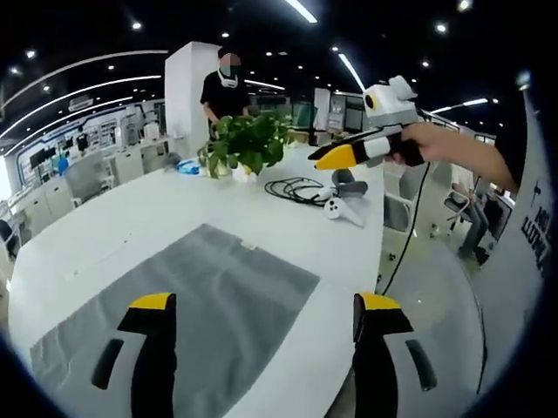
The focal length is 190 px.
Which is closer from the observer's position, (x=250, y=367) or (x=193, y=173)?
(x=250, y=367)

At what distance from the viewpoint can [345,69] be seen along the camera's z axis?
3.575 metres

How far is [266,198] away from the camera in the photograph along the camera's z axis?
2.101 feet

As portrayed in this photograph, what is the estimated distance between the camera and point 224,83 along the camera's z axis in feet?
4.467

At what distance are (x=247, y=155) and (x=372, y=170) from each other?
858 millimetres

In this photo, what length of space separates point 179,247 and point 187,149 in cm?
302.0

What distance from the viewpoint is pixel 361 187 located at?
609 mm

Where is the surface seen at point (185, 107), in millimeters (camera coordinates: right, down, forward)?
(-1539, -1836, 2612)

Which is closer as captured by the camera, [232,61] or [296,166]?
[296,166]

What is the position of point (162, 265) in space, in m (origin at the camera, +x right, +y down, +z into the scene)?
(-0.245, 0.119, 0.346)

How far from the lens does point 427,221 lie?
2048 mm

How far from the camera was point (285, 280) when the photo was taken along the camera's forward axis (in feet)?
1.111

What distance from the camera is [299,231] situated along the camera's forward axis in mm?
484

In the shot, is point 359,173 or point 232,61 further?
point 232,61

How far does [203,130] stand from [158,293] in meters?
3.237

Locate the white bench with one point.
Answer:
(105, 230)

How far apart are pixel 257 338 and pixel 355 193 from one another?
584mm

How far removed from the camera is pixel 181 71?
237.4 cm

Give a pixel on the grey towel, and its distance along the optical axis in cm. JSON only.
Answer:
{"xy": [187, 304], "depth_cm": 27.2}
